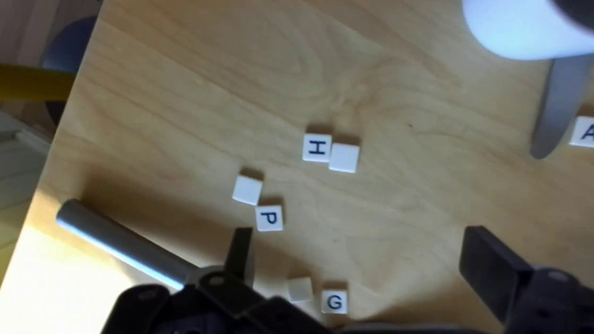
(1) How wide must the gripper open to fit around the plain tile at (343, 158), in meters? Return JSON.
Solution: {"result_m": 0.019}
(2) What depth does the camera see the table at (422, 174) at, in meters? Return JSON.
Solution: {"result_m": 0.266}
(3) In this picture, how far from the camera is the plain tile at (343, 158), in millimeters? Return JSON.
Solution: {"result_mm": 266}
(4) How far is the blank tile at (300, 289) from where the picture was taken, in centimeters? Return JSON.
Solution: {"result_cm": 29.3}
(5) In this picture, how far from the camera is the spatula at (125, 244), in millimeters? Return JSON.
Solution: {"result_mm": 273}
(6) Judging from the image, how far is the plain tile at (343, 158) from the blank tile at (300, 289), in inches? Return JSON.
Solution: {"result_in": 4.1}
